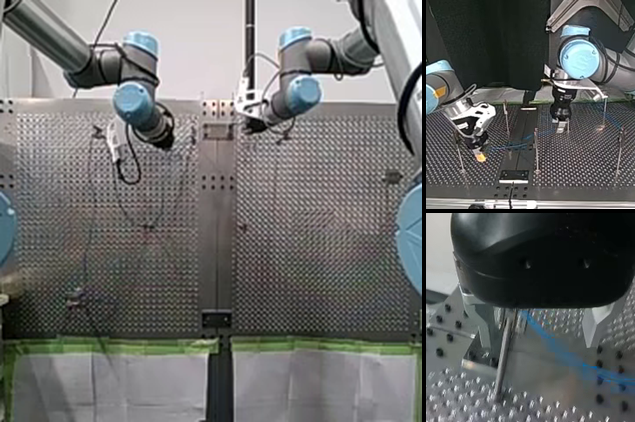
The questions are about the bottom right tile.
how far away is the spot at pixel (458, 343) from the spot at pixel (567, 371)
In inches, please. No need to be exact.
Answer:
I'd say 6 inches.
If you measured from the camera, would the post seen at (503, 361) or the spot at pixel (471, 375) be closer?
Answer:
The post seen at (503, 361), it seems.
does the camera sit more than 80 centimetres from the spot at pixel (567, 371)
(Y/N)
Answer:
N.
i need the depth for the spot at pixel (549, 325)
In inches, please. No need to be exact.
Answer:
Somewhere near 17 inches.
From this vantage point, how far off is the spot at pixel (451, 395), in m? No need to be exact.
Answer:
Somewhere near 0.30 metres.
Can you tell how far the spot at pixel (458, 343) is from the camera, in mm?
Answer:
It's 362 millimetres away.
